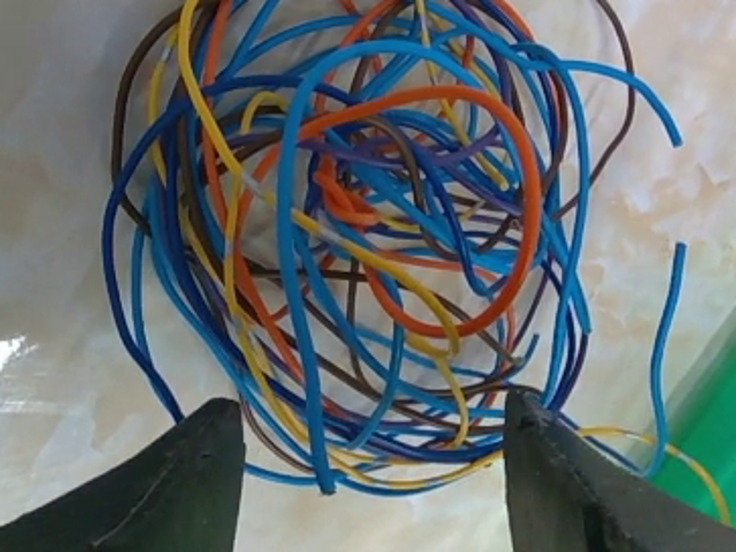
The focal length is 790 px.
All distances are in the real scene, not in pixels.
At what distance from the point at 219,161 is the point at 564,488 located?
0.303ft

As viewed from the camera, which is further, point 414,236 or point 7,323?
point 414,236

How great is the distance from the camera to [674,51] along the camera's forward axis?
0.243 m

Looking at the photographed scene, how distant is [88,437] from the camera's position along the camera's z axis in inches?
6.62

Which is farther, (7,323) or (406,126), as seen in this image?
(406,126)

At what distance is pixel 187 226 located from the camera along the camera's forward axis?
157 mm

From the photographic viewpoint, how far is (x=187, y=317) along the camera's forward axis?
16.8 centimetres

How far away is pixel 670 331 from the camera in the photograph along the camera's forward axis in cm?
31.1

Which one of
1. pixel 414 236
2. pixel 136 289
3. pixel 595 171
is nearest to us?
pixel 136 289

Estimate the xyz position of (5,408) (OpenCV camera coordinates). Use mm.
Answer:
(-72, 26, 154)

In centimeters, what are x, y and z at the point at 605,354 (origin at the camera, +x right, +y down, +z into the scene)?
(8.6, 2.8, 28.6)

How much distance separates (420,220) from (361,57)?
36 mm

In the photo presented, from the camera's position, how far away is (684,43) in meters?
0.244

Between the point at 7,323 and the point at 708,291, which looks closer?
the point at 7,323

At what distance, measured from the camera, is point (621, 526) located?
3.30 inches

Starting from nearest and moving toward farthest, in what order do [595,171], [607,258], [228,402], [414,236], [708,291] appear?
[228,402], [414,236], [595,171], [607,258], [708,291]

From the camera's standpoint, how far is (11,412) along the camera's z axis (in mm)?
155

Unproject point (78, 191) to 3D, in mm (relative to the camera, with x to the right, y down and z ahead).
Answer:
(-54, -16, 147)

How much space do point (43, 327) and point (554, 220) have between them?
0.138 metres

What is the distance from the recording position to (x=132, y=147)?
15.1cm

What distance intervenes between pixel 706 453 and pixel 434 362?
178 millimetres

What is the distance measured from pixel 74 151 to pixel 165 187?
18mm

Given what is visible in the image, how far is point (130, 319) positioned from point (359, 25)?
77 mm
